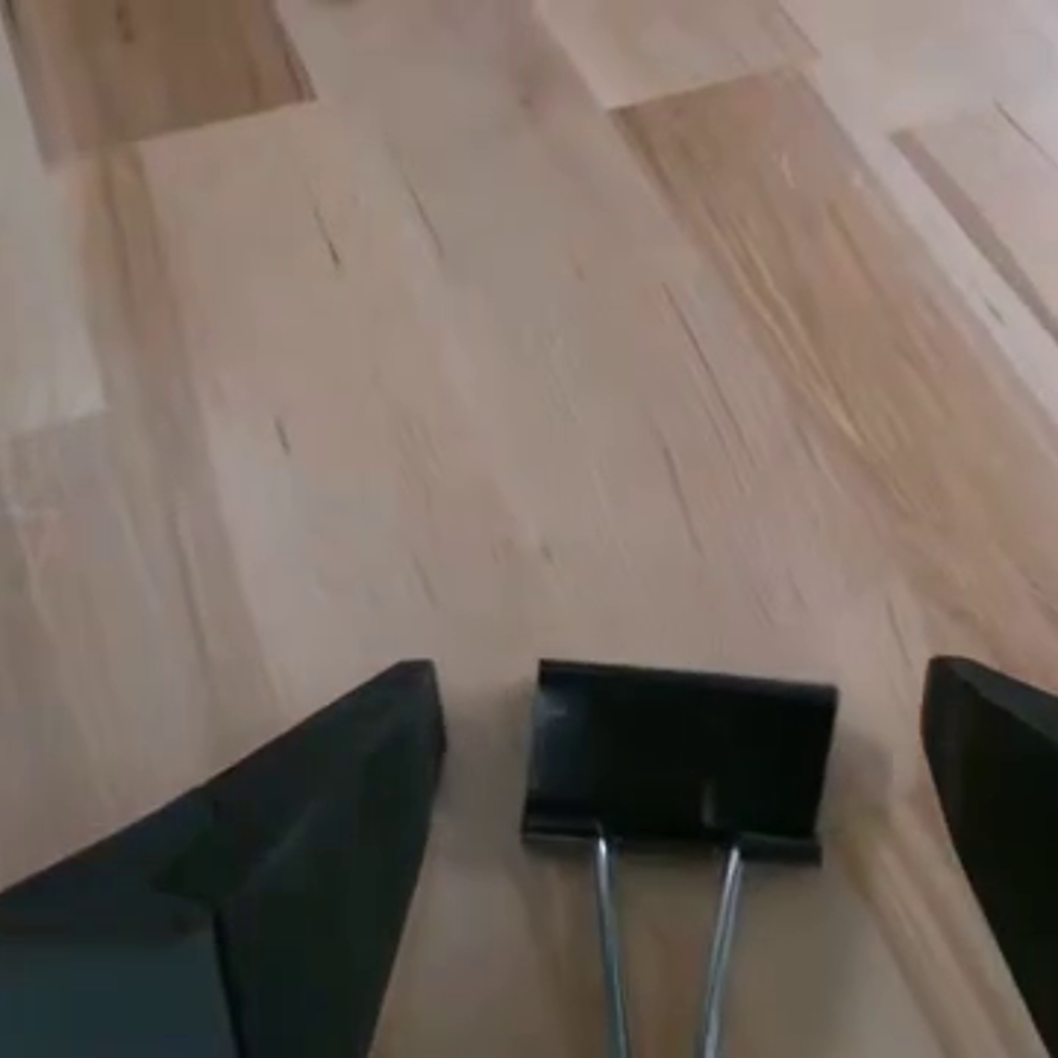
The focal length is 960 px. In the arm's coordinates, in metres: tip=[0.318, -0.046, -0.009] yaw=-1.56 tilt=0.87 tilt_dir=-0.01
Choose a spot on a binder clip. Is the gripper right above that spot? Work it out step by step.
Binder clip: pixel (683, 762)
Going straight down, the gripper lands at: (695, 691)
Gap right in the picture ≈ -0.002 m
Gap up in the picture ≈ -0.010 m
Picture right, in the arm's axes = (cos(yaw), sin(yaw)) = (cos(-1.56), sin(-1.56)) = (0.011, -1.000)
Picture up, in the arm's axes = (-sin(yaw), cos(yaw)) = (1.000, 0.011)
Move = gap right × picture right + gap up × picture up = -0.002 × (0.011, -1.000) + (-0.010) × (1.000, 0.011) = (-0.010, 0.002) m
New position = tip + move = (0.318, -0.046) + (-0.010, 0.002) = (0.308, -0.044) m
Distance to move = √((-0.010)² + 0.002²) = 0.010 m
Lined up (within 0.02 m)? 0.010 < 0.02, so yes
